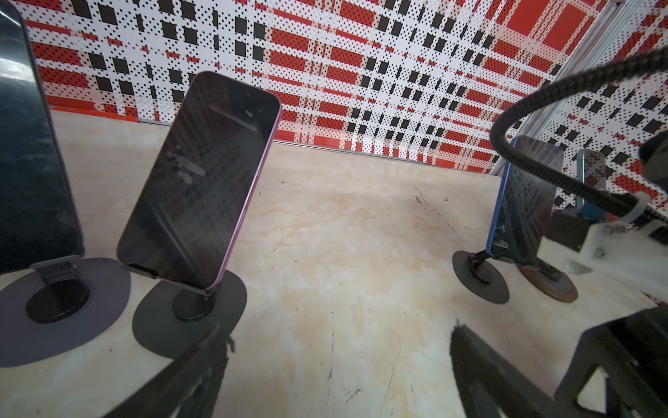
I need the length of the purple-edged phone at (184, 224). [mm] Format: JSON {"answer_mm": 145}
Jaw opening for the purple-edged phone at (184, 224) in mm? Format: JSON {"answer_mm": 72}
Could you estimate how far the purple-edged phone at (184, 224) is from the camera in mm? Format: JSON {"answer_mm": 166}
